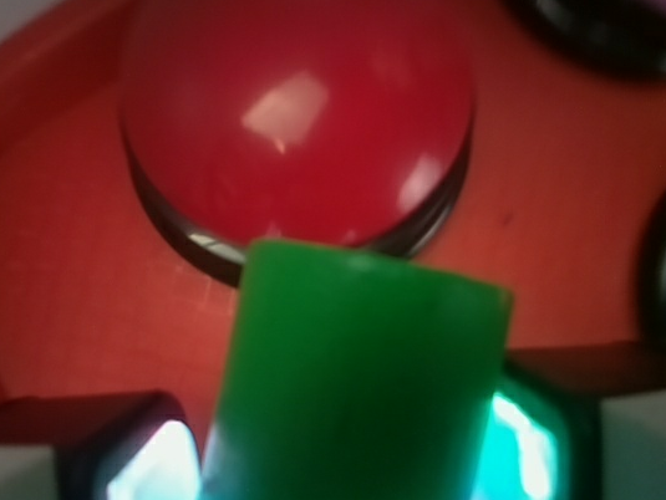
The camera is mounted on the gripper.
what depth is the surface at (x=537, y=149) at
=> 11.8 cm
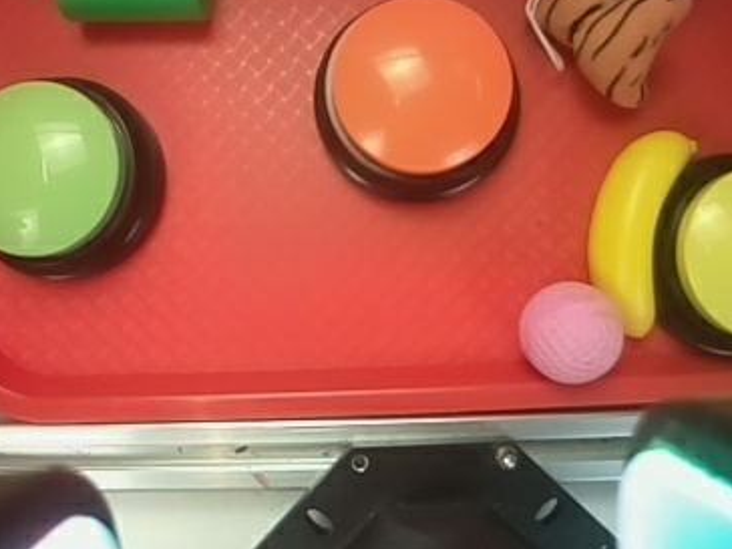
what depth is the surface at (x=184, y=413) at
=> 29.2 cm
